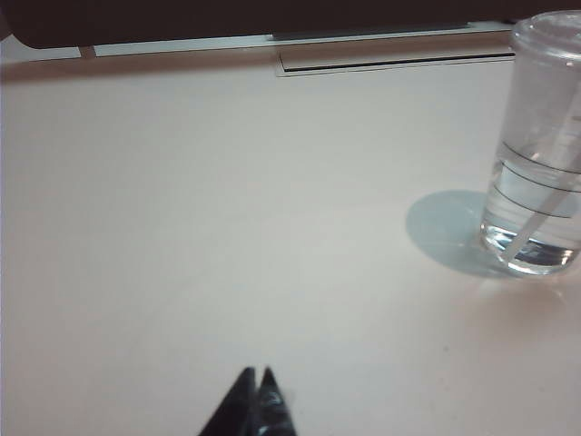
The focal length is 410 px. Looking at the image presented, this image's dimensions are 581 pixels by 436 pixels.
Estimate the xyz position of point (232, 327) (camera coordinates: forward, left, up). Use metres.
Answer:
(0.254, 0.040, -0.067)

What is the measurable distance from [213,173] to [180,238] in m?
0.097

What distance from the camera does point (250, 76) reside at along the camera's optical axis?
0.604 m

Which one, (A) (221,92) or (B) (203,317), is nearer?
(B) (203,317)

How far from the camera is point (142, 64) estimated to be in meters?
0.660

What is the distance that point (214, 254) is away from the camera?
307 mm

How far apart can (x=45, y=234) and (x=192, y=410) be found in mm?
207

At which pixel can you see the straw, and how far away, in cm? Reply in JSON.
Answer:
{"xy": [545, 213], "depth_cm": 25.6}

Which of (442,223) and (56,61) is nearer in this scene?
(442,223)

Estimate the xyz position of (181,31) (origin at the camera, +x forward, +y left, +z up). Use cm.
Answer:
(68.9, 19.5, 31.2)

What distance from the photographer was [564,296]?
0.873 feet

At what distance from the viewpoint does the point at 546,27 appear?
22.2 centimetres

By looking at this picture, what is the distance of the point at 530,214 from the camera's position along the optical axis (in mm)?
262

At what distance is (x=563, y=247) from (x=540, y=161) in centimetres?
6.9

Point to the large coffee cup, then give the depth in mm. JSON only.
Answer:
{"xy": [540, 173], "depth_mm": 241}

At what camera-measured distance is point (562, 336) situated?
0.795 feet

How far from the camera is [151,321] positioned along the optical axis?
10.27 inches

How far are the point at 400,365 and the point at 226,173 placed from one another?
0.796 ft

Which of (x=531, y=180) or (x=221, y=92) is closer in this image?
(x=531, y=180)
